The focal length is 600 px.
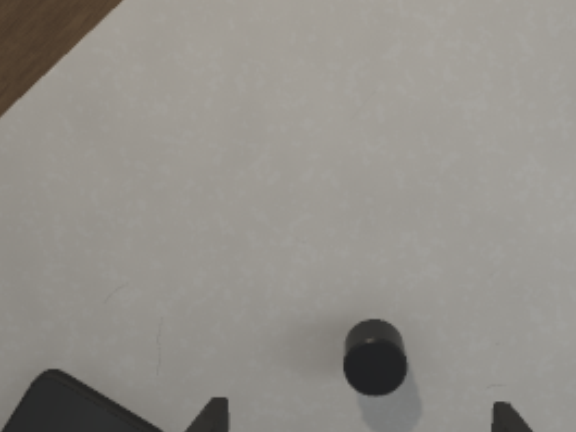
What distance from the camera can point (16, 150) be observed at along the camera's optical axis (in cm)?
30.0

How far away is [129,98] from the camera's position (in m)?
0.288

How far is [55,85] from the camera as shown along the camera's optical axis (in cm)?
29.1

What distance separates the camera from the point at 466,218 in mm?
282

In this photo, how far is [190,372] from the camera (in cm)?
31.6

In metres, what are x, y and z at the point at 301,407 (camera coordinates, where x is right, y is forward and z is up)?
(0.007, 0.314, -0.099)

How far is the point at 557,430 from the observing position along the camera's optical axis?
0.301 metres

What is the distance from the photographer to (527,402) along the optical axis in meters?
0.300

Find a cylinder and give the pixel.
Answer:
(374, 359)

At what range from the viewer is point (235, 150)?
0.288 m
